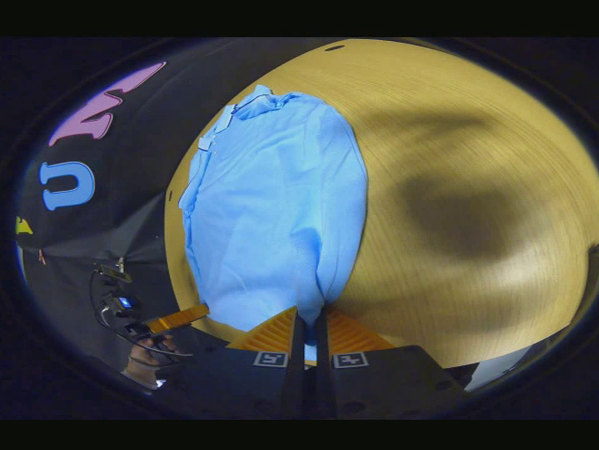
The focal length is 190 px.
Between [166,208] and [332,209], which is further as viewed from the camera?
[166,208]

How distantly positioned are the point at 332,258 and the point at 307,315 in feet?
0.170

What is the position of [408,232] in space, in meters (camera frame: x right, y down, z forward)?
(0.073, 0.004, 0.112)

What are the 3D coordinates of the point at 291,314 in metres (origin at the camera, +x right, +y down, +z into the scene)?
(-0.007, 0.073, 0.122)

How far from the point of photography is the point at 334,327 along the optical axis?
0.100 meters

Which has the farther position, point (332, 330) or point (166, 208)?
point (166, 208)

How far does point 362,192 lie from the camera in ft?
0.432

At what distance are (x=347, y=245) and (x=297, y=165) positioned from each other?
0.098 meters

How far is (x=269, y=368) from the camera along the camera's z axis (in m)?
0.057

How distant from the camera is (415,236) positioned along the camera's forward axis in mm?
108

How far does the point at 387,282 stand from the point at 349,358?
0.073 m

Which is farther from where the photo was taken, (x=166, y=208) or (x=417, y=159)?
(x=166, y=208)

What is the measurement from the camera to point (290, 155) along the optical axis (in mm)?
179

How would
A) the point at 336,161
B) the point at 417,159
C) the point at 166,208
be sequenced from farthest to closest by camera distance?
the point at 166,208, the point at 336,161, the point at 417,159

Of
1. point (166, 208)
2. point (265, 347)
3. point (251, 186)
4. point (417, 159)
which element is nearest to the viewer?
point (265, 347)

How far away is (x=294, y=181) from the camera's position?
17.2 cm

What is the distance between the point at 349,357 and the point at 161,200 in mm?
831

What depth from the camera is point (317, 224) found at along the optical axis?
150 mm

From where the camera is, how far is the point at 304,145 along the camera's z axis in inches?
6.64

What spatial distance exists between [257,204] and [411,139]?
16.7cm

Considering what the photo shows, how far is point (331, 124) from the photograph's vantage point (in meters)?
0.151

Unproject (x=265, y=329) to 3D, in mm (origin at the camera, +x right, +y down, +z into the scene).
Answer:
(-23, 73, 99)
